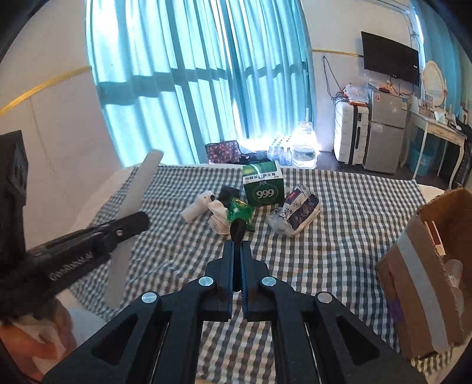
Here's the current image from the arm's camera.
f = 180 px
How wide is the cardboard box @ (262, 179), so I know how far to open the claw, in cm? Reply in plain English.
8.8 cm
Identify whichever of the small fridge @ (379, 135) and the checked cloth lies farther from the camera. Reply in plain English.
My answer is the small fridge.
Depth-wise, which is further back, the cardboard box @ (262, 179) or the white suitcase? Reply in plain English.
The farther one is the white suitcase.
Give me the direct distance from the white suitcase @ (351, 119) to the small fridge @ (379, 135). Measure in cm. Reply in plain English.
Best guess: 30.8 cm.
